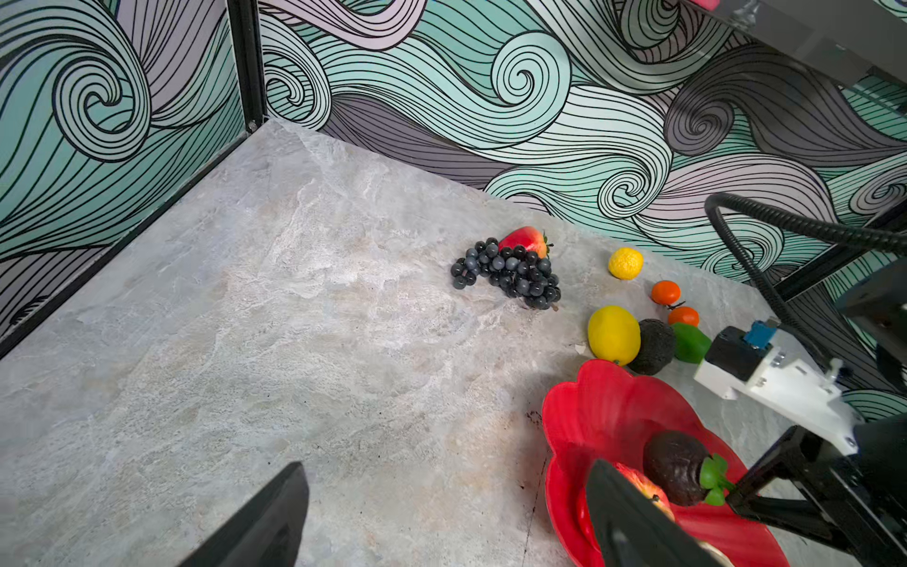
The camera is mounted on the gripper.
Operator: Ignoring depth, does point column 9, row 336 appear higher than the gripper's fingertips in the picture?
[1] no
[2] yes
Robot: 2
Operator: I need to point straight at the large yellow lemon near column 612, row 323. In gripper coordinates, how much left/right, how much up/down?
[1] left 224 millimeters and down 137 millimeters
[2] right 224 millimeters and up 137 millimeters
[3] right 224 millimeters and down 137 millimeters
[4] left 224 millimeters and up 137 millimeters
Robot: 3
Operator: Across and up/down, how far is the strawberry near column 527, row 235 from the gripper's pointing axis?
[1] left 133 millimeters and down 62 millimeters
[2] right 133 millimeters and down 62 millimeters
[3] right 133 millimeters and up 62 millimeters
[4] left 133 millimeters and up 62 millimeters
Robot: 2
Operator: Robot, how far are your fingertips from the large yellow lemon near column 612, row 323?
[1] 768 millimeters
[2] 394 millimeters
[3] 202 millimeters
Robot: 2
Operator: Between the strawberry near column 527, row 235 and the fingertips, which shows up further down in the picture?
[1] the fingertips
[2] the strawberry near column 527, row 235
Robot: 1
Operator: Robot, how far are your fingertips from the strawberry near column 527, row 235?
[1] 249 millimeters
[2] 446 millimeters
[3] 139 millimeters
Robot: 2
